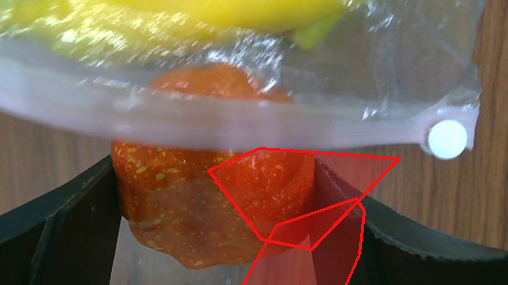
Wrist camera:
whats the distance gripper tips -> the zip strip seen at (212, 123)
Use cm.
roughly 4.1 centimeters
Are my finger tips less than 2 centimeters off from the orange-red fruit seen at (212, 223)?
no
